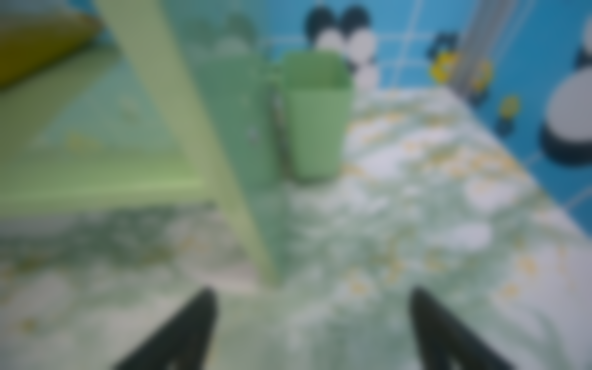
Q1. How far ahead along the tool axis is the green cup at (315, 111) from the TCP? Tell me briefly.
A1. Around 12 cm forward.

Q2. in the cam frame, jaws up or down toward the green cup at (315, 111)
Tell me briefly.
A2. Up in the wrist-cam view.

